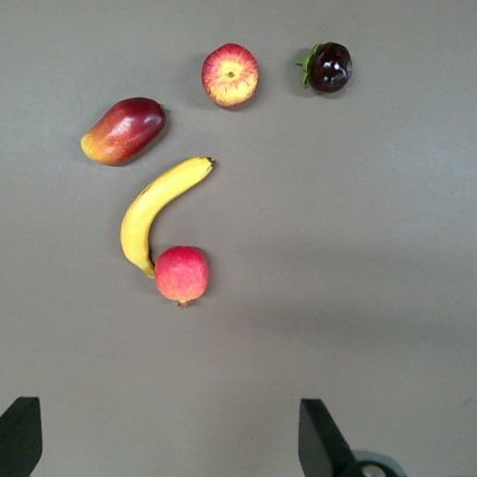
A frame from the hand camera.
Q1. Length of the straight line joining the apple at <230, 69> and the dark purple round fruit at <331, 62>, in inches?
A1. 5 in

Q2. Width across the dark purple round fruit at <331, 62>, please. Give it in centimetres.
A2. About 6 cm.

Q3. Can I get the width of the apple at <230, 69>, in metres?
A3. That'd be about 0.07 m.

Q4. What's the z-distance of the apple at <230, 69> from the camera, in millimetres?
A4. The camera is 549 mm from the apple at <230, 69>.

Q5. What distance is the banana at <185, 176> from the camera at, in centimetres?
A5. Roughly 60 cm from the viewpoint.

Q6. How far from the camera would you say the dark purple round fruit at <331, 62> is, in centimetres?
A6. About 55 cm from the camera.

